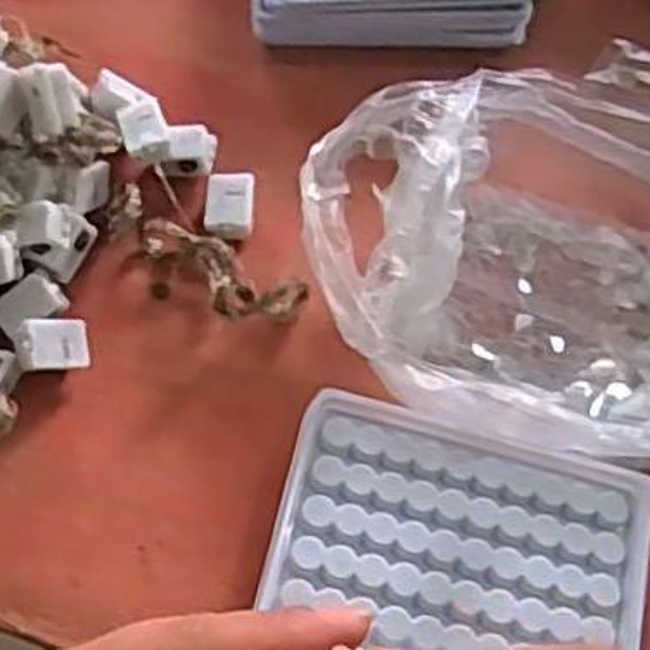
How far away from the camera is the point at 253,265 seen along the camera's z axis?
1.470 feet

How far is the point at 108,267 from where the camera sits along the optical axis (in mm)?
439

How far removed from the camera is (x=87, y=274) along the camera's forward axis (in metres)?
0.436

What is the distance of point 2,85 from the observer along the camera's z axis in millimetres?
407

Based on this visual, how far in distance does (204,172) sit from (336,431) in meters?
0.136

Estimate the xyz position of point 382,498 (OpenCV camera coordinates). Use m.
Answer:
(0.021, 0.064, 0.386)

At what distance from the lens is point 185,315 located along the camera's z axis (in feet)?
1.429

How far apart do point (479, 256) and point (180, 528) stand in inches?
6.86

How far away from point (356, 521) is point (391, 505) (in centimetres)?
1.4

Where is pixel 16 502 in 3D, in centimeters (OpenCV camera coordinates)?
(-11.7, 6.7, 39.1)

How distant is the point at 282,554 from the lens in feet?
1.228

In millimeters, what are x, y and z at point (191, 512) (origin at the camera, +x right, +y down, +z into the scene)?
(-51, 71, 397)

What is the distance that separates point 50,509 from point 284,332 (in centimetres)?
11.7

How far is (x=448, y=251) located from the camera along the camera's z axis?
0.401 m

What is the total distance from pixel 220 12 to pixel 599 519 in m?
0.294

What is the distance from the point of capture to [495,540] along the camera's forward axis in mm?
384

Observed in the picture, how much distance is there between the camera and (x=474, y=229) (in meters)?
0.470

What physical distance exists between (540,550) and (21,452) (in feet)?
0.651
